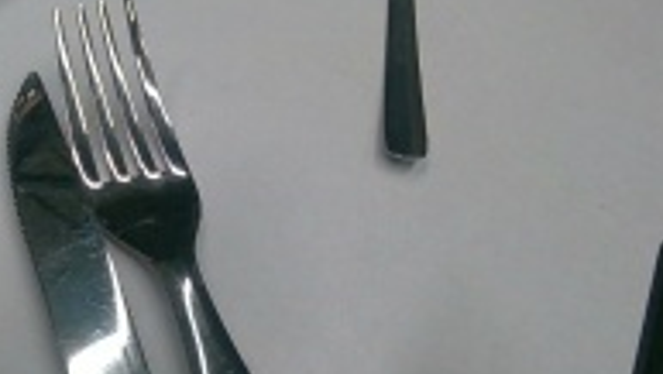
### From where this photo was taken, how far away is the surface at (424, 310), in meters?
0.160 meters

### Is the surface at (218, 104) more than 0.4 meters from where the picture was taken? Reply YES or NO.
NO

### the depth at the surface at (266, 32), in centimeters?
20.8 centimeters

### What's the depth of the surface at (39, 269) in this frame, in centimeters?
13.8 centimeters

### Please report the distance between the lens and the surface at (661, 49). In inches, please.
9.5 inches

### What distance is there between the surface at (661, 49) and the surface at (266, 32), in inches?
4.7 inches

